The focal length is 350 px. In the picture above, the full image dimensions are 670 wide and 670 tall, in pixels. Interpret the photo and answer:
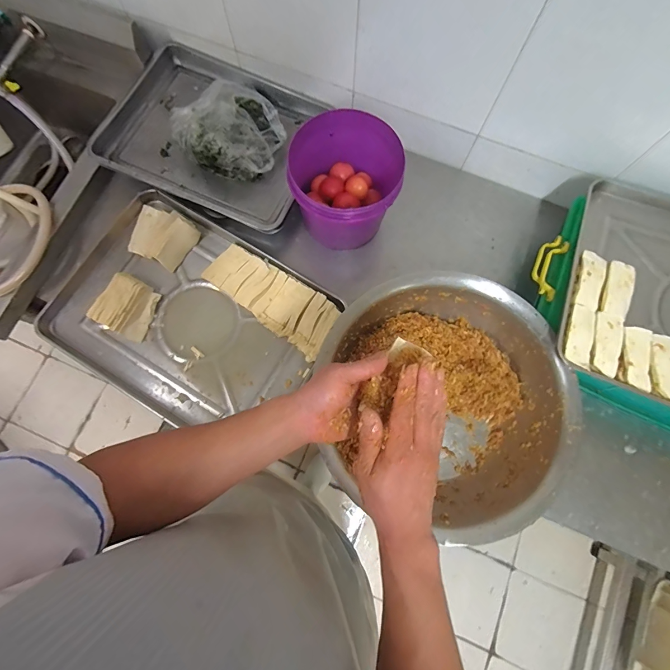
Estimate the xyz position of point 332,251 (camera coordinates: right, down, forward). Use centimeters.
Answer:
(-0.6, -20.4, 86.9)

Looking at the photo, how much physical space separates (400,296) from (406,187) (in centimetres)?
32.8

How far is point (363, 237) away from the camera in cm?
82.3

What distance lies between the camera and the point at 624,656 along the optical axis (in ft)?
4.01

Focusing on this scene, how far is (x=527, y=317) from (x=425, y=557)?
1.602 feet

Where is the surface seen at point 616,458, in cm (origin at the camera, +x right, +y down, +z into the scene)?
(60.7, 26.7, 76.1)

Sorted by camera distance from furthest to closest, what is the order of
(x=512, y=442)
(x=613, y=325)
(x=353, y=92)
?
(x=353, y=92) → (x=512, y=442) → (x=613, y=325)

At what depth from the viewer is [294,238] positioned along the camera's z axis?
0.86 metres

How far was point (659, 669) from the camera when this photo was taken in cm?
111.0

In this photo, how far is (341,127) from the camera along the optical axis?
73.8 cm

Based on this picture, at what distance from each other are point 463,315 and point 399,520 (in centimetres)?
50.8

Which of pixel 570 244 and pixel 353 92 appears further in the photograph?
pixel 353 92

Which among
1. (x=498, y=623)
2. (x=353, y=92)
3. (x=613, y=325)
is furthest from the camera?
(x=498, y=623)

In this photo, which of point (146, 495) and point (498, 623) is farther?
point (498, 623)

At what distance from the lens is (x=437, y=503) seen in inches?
26.08

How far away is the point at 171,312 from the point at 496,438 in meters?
0.77

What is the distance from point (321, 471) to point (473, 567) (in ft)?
2.29

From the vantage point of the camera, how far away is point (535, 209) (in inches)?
35.09

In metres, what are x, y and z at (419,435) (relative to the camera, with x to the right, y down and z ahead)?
(0.091, 0.109, 0.383)

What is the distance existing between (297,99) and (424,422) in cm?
85.5

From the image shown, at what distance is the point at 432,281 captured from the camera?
692 millimetres

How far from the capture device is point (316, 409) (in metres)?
0.41

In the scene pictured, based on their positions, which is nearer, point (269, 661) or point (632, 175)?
point (269, 661)
